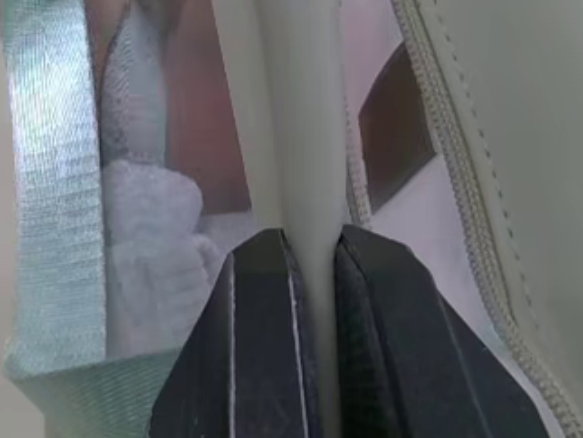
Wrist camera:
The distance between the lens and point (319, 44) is 0.09 m.
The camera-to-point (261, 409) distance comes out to 0.06 m.
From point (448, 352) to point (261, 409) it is 0.02 m.
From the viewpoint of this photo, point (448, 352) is 0.07 m away.
